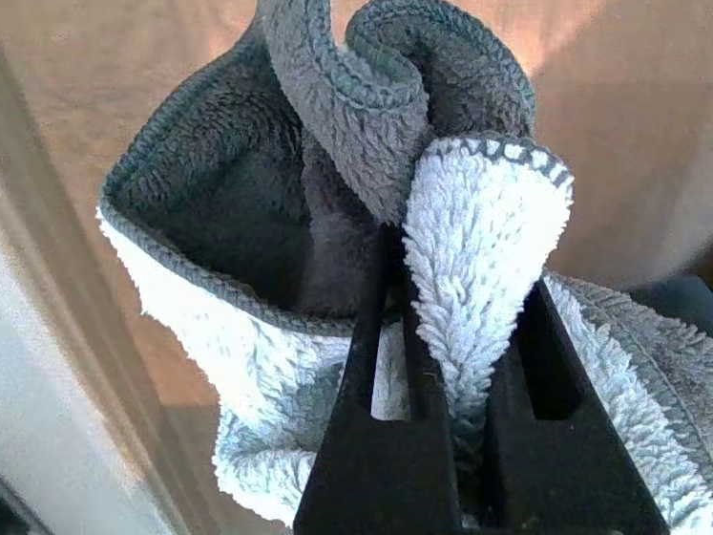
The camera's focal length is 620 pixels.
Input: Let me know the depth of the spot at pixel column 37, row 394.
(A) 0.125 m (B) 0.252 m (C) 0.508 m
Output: C
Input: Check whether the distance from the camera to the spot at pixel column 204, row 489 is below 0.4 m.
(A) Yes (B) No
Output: B
